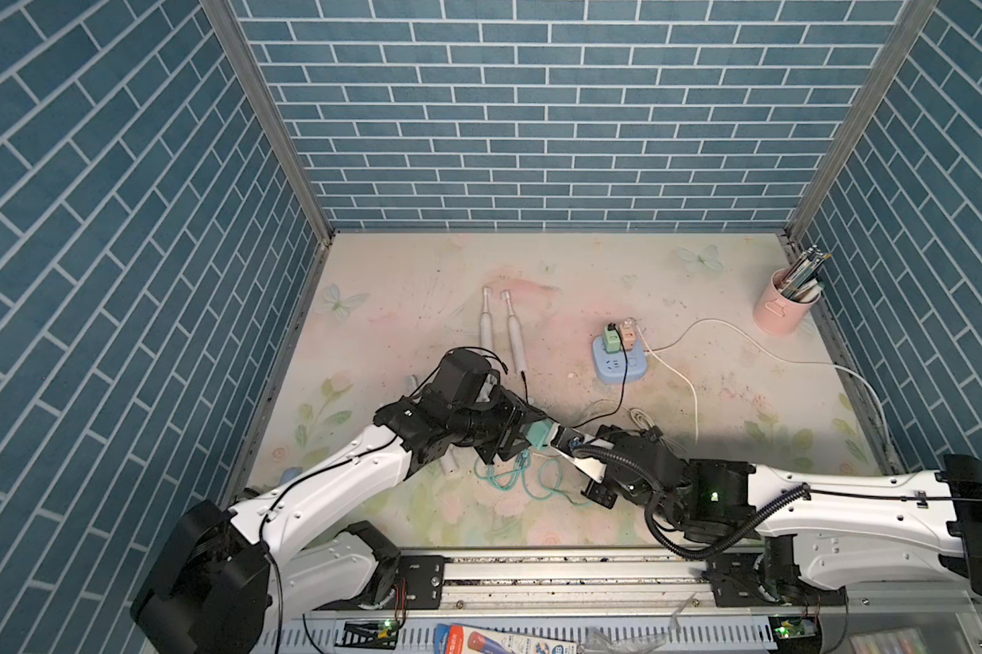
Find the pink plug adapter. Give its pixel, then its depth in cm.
(628, 327), 96.1 cm
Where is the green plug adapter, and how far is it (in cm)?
(612, 344), 94.9 cm
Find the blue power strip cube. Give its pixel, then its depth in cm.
(610, 366), 96.6 cm
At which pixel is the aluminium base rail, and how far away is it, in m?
(613, 602), 0.742 m
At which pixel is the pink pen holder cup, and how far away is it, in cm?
(787, 296), 100.2 cm
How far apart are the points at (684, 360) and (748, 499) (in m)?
0.48
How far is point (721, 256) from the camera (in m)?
1.20
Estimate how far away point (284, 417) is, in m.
0.93
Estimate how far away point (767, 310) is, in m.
1.01
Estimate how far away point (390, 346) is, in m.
1.02
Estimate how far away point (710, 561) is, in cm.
76.9
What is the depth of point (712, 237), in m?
1.25
